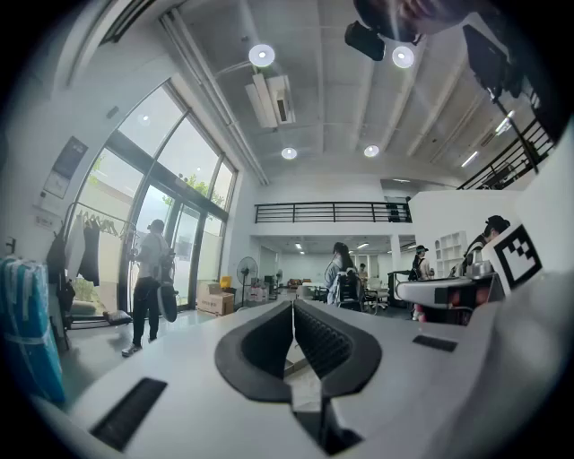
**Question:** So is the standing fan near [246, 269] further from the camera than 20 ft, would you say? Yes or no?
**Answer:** no

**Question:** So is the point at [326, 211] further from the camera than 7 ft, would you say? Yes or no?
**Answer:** yes

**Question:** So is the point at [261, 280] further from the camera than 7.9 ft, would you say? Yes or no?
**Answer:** yes

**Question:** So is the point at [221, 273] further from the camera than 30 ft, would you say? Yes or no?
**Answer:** no

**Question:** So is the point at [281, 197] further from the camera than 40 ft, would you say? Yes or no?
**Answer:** no

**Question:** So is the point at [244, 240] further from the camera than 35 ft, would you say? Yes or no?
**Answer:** no

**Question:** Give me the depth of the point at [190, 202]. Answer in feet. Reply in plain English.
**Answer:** Seen from the camera, the point at [190, 202] lies at a depth of 8 ft.

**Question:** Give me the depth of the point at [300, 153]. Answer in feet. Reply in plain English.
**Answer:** Looking through the camera, the point at [300, 153] is about 17 ft away.

